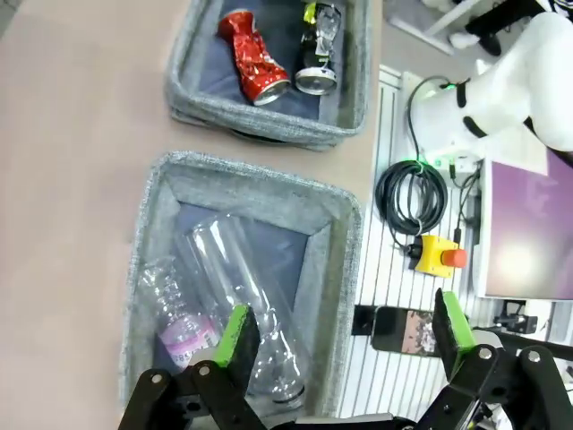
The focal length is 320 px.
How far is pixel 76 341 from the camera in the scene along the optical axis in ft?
1.075

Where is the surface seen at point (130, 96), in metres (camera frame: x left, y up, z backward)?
(0.187, 0.148, -0.339)

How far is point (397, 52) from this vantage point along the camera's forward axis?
4.141 ft

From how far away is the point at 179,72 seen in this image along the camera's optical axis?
285 millimetres

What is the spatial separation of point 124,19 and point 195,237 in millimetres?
305

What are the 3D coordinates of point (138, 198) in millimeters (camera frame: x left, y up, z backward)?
(170, 25, -346)

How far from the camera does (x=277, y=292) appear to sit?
371mm

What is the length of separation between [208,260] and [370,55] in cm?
30.1

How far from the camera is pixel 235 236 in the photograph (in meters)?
0.362

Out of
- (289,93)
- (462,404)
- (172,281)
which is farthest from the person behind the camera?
(289,93)

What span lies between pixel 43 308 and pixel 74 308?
4.9cm

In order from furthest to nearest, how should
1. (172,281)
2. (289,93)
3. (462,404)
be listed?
(289,93)
(172,281)
(462,404)

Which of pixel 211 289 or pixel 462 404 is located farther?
pixel 211 289

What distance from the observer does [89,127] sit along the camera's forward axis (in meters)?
0.329

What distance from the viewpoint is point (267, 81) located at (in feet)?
1.111

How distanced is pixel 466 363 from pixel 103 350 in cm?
39.8

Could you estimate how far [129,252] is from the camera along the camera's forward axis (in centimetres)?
34.4

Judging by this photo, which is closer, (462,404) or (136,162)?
(462,404)

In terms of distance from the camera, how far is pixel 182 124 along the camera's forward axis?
0.354m

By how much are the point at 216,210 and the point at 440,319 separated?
0.272 meters

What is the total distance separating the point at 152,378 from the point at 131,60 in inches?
15.01

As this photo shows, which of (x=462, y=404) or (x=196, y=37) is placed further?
(x=196, y=37)

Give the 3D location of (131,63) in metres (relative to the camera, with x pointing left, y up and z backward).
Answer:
(0.192, 0.193, -0.337)
